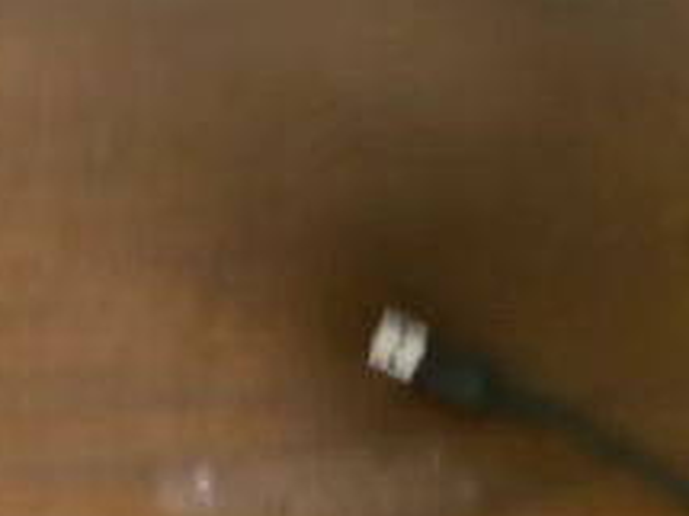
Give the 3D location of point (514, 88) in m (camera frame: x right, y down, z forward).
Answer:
(0.050, -0.052, 0.328)

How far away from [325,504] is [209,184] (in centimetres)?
9.9

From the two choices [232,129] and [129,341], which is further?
[232,129]

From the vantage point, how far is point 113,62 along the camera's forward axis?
1.059 ft

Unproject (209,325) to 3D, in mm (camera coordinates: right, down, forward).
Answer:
(-39, 19, 293)

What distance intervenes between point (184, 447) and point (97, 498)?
0.088ft

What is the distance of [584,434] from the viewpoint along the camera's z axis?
290 mm

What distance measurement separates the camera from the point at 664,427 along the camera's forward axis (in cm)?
29.2

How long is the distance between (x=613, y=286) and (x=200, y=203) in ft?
0.391

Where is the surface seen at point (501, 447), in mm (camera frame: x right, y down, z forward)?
(40, 50, 287)

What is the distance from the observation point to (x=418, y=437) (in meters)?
0.286

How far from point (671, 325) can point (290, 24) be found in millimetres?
144

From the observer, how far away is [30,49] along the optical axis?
323 millimetres

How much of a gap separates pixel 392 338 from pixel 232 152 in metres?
0.077

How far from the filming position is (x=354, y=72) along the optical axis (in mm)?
327

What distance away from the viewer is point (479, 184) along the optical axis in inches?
12.40

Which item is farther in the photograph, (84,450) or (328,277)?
(328,277)

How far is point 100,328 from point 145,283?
0.060 feet

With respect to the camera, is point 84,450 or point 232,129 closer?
point 84,450

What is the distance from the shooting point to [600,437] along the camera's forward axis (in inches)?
11.41

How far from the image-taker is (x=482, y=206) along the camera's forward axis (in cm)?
31.2
